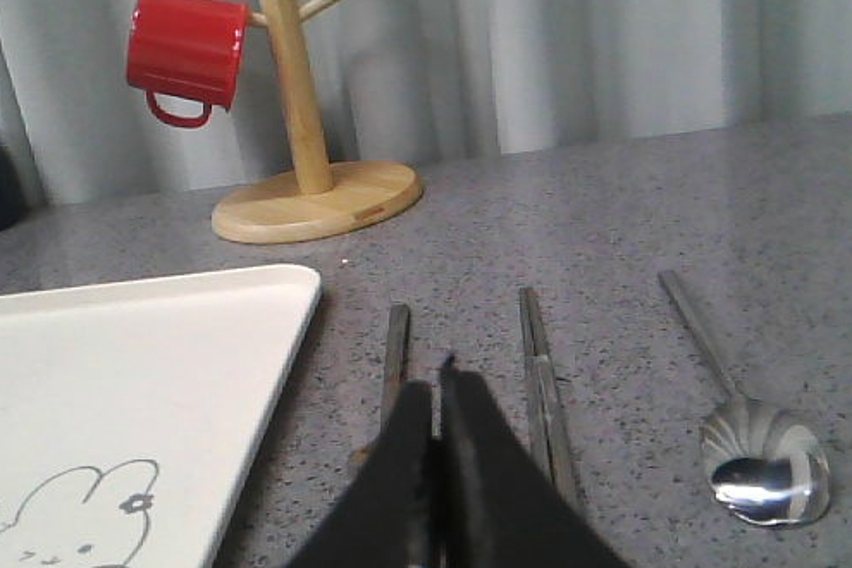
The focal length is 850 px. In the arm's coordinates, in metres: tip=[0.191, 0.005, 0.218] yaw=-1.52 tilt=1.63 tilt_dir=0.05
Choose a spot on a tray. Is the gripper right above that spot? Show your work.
Tray: pixel (74, 431)
Going straight down, the gripper lands: below the image
Error right in the image ~ -0.170 m
Error up in the image ~ 0.209 m
Image right, in the arm's axes = (cos(yaw), sin(yaw)) = (cos(-1.52), sin(-1.52)) = (0.051, -0.999)
Image up, in the arm's axes = (-sin(yaw), cos(yaw)) = (0.999, 0.051)
Move = error right * image right + error up * image up = -0.170 * (0.051, -0.999) + 0.209 * (0.999, 0.051) = (0.200, 0.180) m
New position = tip + move = (0.191, 0.005) + (0.200, 0.180) = (0.391, 0.185) m
Distance to move = sqrt(0.200**2 + 0.180**2) = 0.269 m
Lined up (within 0.02 m)? 0.269 >= 0.02, so no
